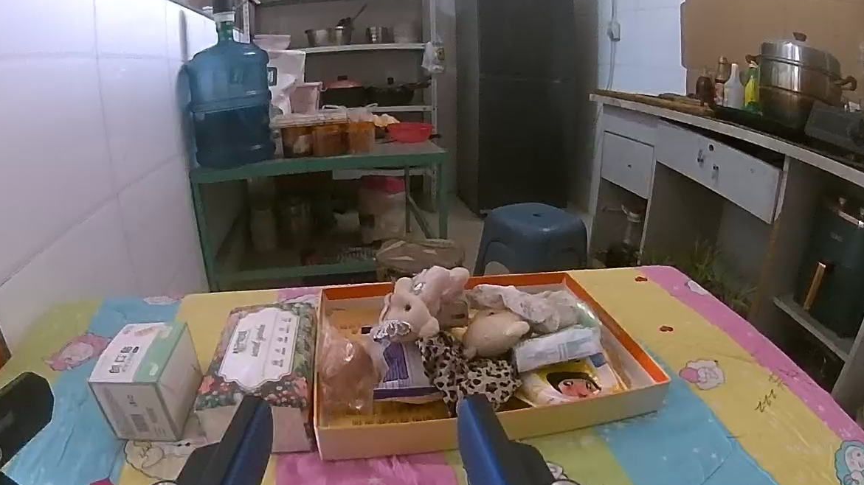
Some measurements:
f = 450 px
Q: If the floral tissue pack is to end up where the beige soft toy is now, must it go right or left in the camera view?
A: right
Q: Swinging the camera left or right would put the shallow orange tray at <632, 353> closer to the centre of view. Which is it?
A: right
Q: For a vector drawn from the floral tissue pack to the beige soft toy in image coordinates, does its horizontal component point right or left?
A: right
